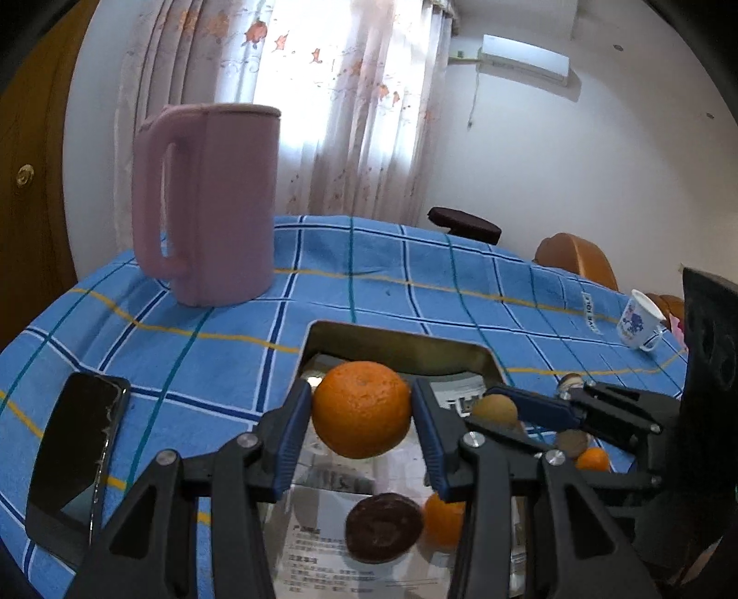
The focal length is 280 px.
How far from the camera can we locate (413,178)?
6.930ft

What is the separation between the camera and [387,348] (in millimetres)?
228

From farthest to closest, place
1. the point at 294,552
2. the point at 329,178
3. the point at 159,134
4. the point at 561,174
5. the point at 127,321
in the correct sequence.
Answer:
1. the point at 561,174
2. the point at 329,178
3. the point at 127,321
4. the point at 159,134
5. the point at 294,552

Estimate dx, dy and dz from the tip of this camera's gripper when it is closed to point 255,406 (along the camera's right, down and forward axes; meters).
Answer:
(-0.075, 0.031, 0.055)

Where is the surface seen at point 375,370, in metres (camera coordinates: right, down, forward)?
(0.007, 0.025, 0.124)

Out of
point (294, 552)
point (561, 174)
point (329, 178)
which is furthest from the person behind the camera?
point (561, 174)

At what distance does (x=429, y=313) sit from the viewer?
0.342m

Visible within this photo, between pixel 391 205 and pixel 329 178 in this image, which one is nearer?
pixel 329 178

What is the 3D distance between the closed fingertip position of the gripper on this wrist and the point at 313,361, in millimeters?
104

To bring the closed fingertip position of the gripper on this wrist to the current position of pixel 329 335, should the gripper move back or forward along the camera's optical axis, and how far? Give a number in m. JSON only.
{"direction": "forward", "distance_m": 0.093}

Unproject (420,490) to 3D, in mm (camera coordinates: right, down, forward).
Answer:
(38, 112, 152)

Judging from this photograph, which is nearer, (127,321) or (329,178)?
(127,321)

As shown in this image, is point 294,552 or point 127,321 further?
point 127,321

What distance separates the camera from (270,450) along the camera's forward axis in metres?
0.073

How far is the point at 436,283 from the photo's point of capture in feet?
1.302

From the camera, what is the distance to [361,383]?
0.117 m

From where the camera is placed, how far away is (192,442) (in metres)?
0.148

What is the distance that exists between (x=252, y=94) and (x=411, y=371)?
998 mm

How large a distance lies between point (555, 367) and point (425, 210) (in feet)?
8.165

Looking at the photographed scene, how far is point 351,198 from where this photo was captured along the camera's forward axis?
1475 mm

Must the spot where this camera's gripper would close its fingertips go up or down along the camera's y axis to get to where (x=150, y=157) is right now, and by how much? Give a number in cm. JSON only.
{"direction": "up", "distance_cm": 15.8}

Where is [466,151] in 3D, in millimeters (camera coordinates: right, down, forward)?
(959, -1490, 2123)

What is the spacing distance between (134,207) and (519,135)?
2.729 metres

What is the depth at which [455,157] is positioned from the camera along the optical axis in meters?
2.196

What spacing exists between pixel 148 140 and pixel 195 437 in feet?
0.732

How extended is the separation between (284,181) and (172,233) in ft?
3.236

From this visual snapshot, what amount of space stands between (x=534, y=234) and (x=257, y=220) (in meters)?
2.579
